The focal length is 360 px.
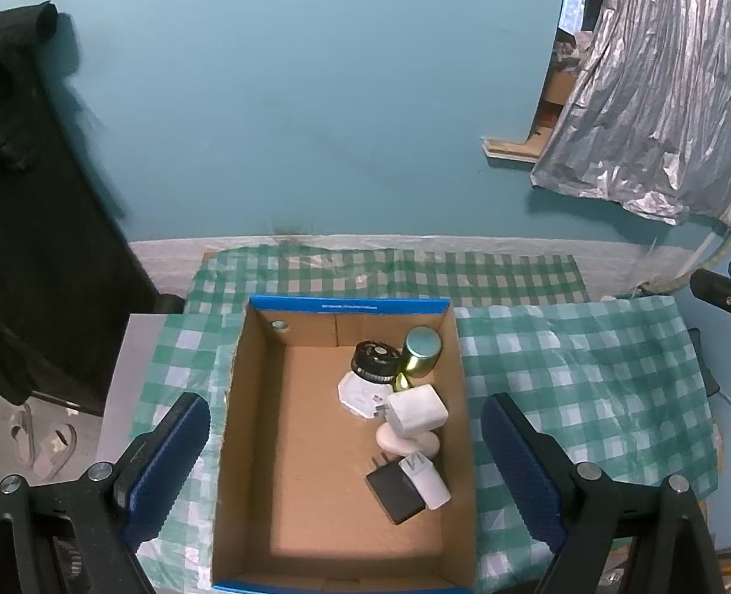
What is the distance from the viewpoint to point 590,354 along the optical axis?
473 mm

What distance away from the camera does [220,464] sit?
27.4cm

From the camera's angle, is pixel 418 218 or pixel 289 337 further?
pixel 418 218

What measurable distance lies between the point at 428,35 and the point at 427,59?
0.175 ft

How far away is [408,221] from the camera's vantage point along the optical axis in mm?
938

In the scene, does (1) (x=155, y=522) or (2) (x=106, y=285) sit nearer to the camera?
(1) (x=155, y=522)

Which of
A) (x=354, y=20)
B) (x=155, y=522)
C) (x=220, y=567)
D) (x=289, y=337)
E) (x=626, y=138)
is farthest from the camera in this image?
(x=626, y=138)

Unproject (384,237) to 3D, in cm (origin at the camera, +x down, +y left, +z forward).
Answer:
(-16.3, -5.1, 97.8)

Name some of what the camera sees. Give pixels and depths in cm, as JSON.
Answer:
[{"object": "black adapter", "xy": [396, 494], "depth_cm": 33.0}, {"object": "white charger", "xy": [417, 410], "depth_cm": 37.2}, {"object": "black-lidded jar", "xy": [375, 360], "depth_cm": 41.2}, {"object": "gold tin", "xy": [421, 352], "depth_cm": 40.4}, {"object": "cardboard box", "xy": [252, 428], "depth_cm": 37.8}]

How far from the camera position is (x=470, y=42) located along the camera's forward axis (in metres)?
0.537

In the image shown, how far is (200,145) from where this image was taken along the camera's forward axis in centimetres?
71.0

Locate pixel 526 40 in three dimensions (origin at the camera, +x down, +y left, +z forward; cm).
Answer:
(-49.2, -32.1, 51.9)

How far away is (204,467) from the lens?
36.6 centimetres

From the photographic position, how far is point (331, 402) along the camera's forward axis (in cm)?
42.7

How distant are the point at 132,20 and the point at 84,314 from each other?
2.326 feet

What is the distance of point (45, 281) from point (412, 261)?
930 millimetres

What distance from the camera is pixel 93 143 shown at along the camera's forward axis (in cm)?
64.5

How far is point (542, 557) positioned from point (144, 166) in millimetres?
1078
